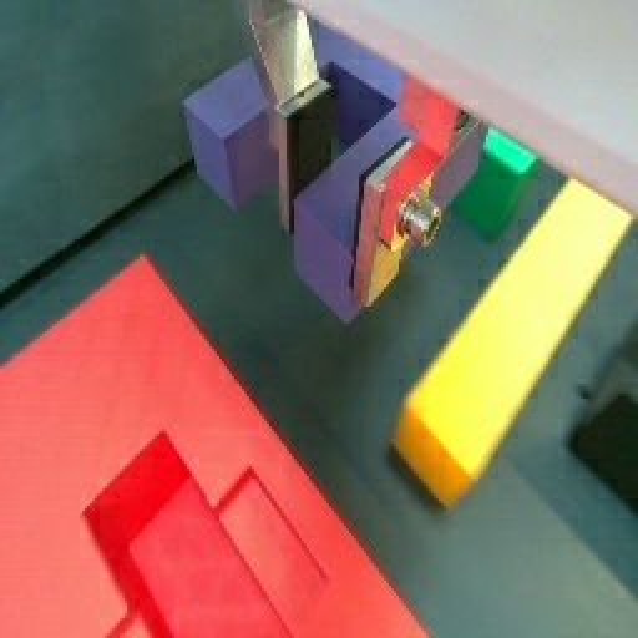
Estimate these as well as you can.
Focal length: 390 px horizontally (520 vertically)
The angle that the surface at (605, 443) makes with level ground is 90°.
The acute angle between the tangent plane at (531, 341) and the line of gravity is 89°.
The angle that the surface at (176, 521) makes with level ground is 1°.
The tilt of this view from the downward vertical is 35°.
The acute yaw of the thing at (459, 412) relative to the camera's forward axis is 42°.
